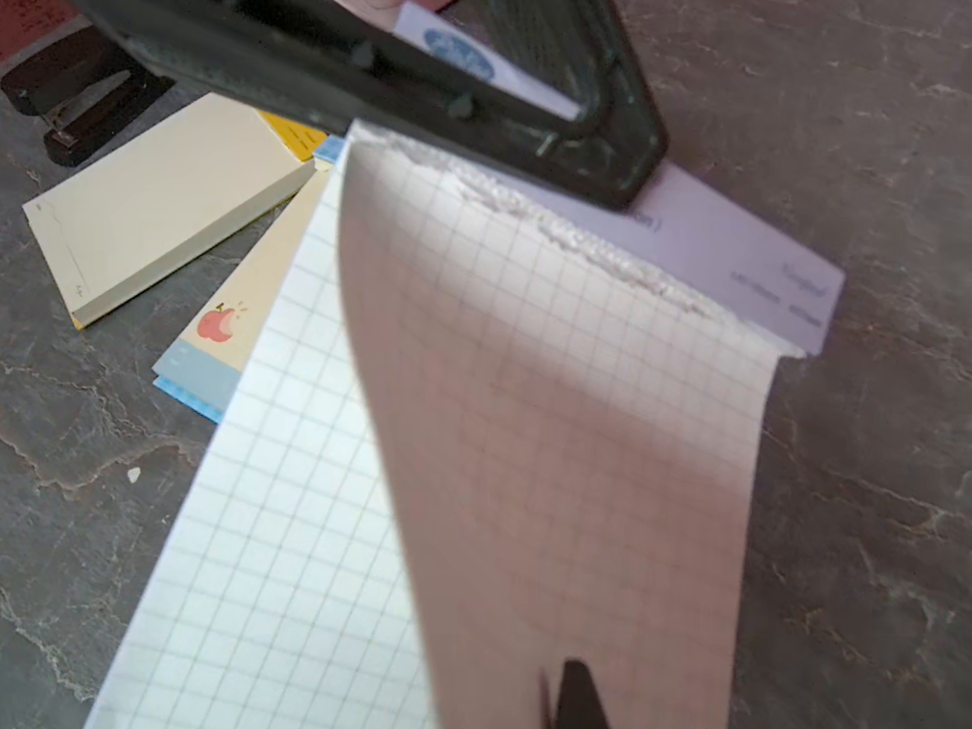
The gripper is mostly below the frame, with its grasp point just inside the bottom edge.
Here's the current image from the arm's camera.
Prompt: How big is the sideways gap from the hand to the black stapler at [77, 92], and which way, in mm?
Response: 264 to the left

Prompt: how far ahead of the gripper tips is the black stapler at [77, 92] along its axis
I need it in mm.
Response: 328

